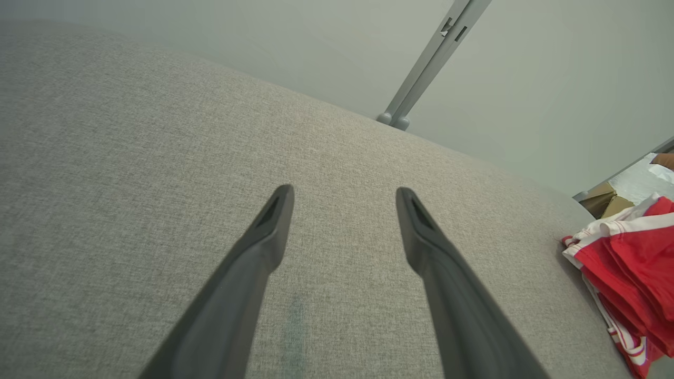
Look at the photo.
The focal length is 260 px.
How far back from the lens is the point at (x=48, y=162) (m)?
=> 0.153 metres
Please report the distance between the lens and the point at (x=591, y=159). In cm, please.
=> 80.1 centimetres
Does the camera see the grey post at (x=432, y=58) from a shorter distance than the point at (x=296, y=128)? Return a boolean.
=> false
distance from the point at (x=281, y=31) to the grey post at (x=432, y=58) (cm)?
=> 32.2 centimetres
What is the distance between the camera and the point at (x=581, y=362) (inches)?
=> 8.8 inches
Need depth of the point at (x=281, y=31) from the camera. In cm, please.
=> 49.5 centimetres
